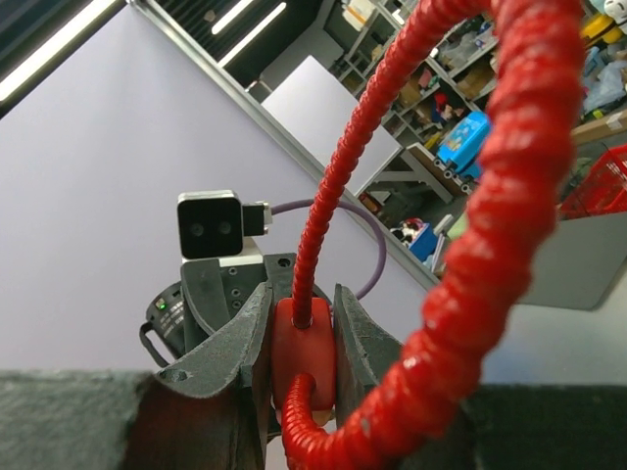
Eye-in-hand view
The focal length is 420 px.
Point x=482, y=63 has a depth from the camera of 445 centimetres.
Point x=183, y=175 sits 79 centimetres from the camera.
Measured from the camera, point x=500, y=192 is 4 centimetres away.
The Euclidean distance from point x=482, y=63 to point x=125, y=102 measures 452 centimetres.
Of point x=52, y=227 and point x=534, y=402, the one in front from the camera's view is point x=534, y=402.
Point x=140, y=56 has a depth from the camera of 78 centimetres.
The photo places point x=125, y=102 at a depth of 77 centimetres.
